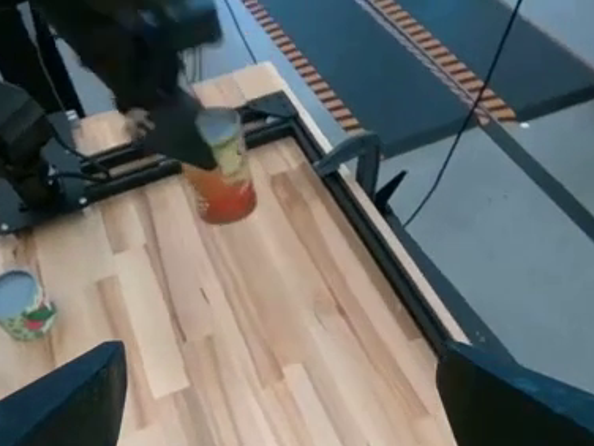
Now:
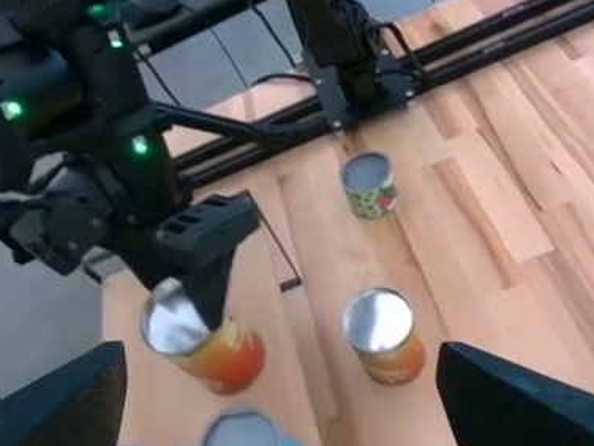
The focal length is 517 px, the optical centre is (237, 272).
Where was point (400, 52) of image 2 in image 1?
[87, 152]
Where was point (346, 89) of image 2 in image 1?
[18, 189]
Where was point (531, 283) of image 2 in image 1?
[163, 424]
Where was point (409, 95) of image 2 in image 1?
[83, 202]
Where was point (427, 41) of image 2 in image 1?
[115, 144]
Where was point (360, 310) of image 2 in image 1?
out of view
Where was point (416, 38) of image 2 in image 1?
[108, 137]
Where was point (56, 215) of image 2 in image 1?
out of view
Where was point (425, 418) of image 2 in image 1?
out of view
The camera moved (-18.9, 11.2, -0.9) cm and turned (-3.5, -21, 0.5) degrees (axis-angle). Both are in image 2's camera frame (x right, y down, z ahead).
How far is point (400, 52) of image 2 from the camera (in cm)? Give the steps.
In image 1: (87, 152)
Lens distortion: small
Without the rotation = (87, 152) rotated by (3.5, 21, -0.5) degrees = (279, 123)
Disparity in x = 279 − 400 = -121 px
Pixels from centre = 279 − 237 = 42 px
Depth = (focal length × move right − pixels from centre × move ahead) ÷ disparity = (517 × (-18.9) − 42 × (-0.9)) ÷ (-121) = (-9771.3 − (-37.8)) ÷ (-121) = -9733.5 ÷ (-121) = 80.4 cm
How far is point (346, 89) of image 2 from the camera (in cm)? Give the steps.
In image 1: (18, 189)
Lens distortion: small
Without the rotation = (18, 189) rotated by (3.5, 21, -0.5) degrees = (217, 165)
Disparity in x = 217 − 346 = -129 px
Pixels from centre = 217 − 237 = -20 px
Depth = (focal length × move right − pixels from centre × move ahead) ÷ disparity = (517 × (-18.9) − (-20) × (-0.9)) ÷ (-129) = (-9771.3 − 18) ÷ (-129) = -9789.3 ÷ (-129) = 75.9 cm
